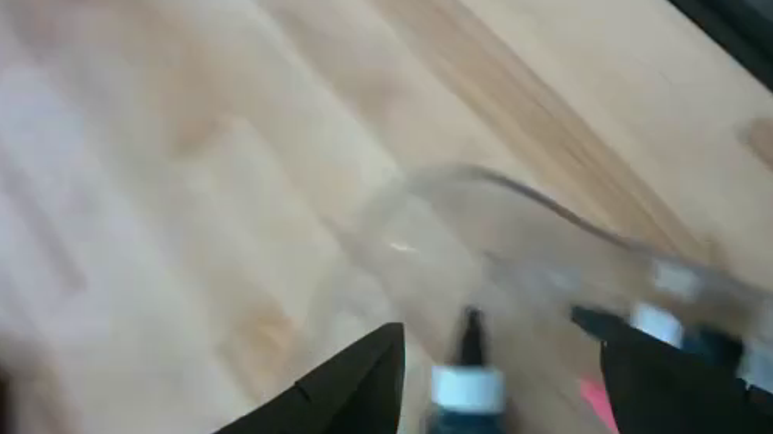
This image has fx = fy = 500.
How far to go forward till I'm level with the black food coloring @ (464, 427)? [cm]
Around 5.5 cm forward.
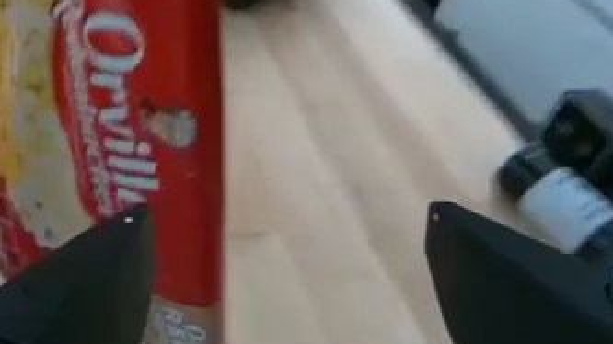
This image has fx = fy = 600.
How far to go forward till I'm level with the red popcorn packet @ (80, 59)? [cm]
Around 5.8 cm forward.
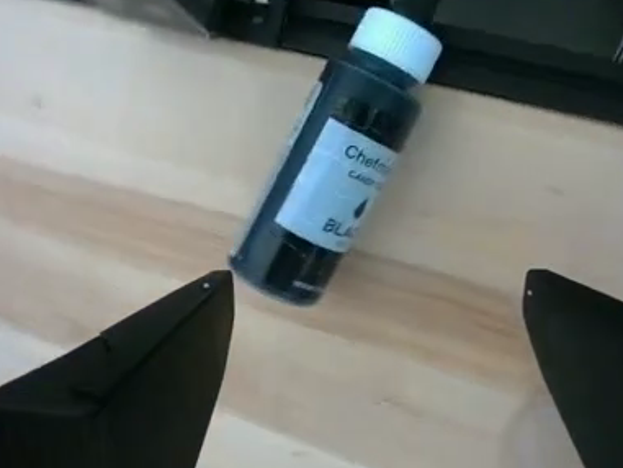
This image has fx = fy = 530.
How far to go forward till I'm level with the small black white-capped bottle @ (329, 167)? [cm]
Around 5.2 cm forward.
